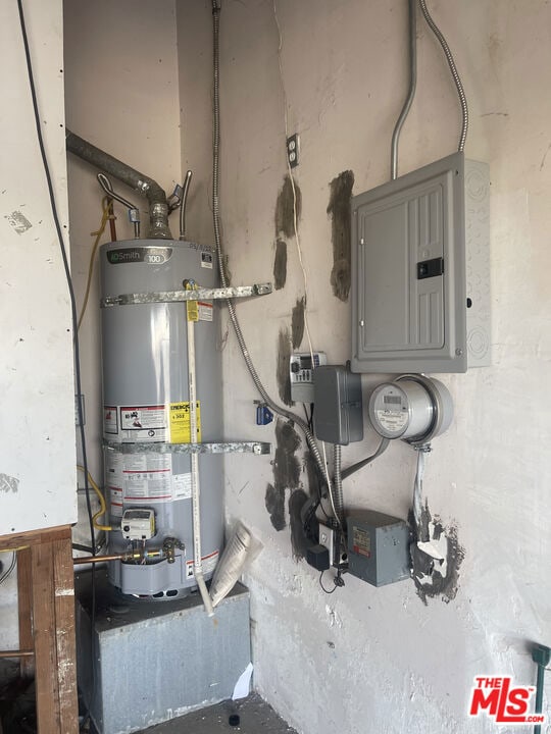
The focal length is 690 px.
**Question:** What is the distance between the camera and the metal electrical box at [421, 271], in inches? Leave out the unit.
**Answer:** 75.8

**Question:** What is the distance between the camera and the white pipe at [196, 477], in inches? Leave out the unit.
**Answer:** 112.7

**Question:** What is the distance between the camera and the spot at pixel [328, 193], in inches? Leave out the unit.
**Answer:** 95.2

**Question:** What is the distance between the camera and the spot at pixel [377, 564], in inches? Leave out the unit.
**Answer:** 81.6

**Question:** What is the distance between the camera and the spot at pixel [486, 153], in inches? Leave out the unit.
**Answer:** 74.2

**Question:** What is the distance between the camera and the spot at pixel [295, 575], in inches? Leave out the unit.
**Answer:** 104.4

